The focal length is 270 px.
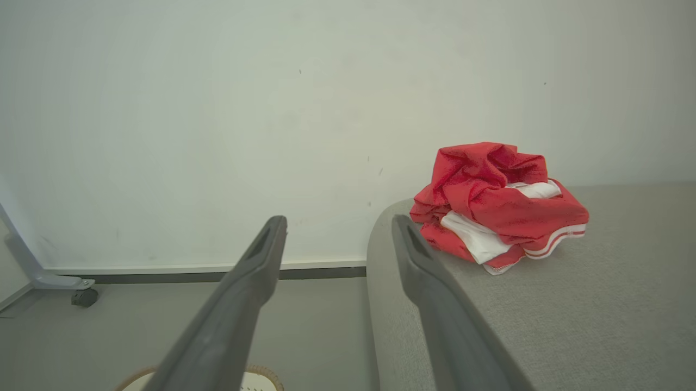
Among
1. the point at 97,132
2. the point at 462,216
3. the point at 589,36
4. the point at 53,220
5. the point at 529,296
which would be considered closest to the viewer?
the point at 529,296

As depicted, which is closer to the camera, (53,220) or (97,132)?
(97,132)

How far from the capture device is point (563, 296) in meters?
0.279

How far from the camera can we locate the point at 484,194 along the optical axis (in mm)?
303

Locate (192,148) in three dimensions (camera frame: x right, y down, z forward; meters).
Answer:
(-0.393, -0.169, 0.657)

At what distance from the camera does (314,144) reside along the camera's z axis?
2.136 feet

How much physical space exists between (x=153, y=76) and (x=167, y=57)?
57 mm

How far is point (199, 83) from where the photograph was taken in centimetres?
59.2

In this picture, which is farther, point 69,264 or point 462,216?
point 69,264

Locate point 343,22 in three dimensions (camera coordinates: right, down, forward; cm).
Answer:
(-1.2, -39.9, 53.9)

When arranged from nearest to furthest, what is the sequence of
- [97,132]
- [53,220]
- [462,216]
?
[462,216], [97,132], [53,220]

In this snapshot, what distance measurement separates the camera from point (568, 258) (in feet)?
1.074

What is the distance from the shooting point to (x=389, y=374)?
0.338m

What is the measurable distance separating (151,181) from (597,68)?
1.115m

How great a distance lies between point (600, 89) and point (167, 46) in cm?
97.7

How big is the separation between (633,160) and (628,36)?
30.4 centimetres

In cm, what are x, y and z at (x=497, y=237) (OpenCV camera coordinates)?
(17.5, 2.6, 31.3)

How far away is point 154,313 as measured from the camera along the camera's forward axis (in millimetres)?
740

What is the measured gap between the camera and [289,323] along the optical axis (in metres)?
0.694

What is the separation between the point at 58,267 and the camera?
2.682 ft

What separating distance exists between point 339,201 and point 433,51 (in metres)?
0.404

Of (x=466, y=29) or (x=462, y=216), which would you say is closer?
(x=462, y=216)

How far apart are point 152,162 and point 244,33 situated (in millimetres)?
400
